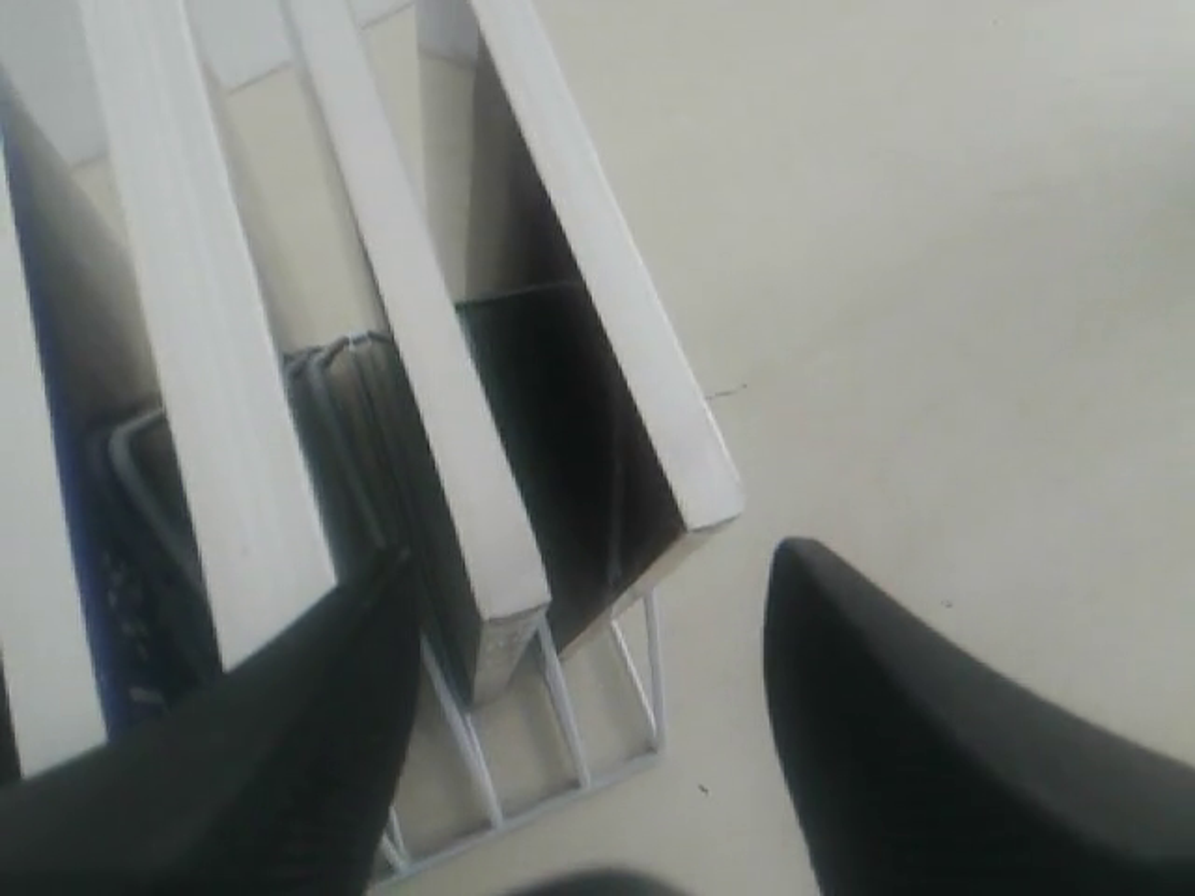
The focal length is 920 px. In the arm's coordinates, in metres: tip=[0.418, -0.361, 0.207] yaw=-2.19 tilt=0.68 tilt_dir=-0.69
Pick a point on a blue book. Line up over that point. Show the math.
Blue book: pixel (79, 542)
Spot straight below the gripper: (562, 686)
Gap right in the image ≈ -0.077 m
Gap up in the image ≈ 0.016 m
Image right, in the arm's axes = (cos(yaw), sin(yaw)) = (cos(-2.19), sin(-2.19)) = (-0.580, -0.814)
Image up, in the arm's axes = (-sin(yaw), cos(yaw)) = (0.814, -0.580)
Move = gap right × image right + gap up × image up = -0.077 × (-0.580, -0.814) + 0.016 × (0.814, -0.580) = (0.058, 0.053) m
Goal = tip + move = (0.418, -0.361) + (0.058, 0.053) = (0.476, -0.308) m
Distance to move = √(0.058² + 0.053²) = 0.079 m
Lined up to begin with (within 0.02 m)? 0.079 ≥ 0.02, so no
